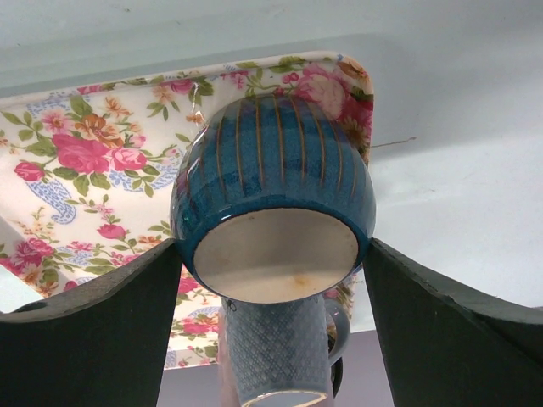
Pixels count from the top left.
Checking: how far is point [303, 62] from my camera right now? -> Roughly 132mm from the viewpoint.
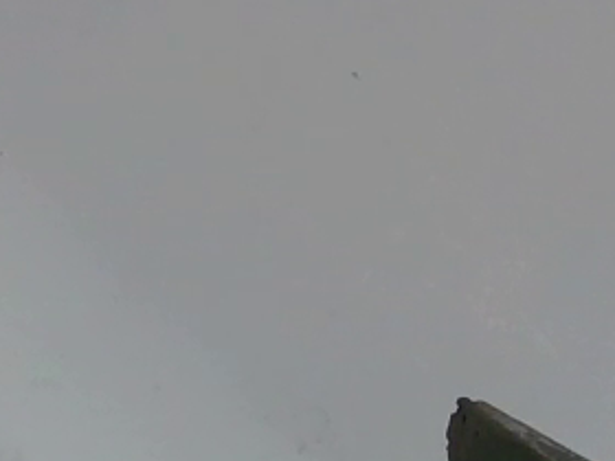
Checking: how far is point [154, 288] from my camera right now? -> Roughly 315mm from the viewpoint.
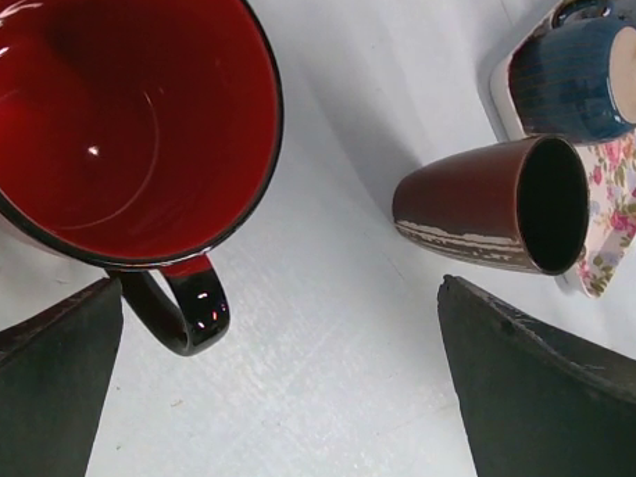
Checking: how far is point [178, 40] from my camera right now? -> Roughly 177mm from the viewpoint.
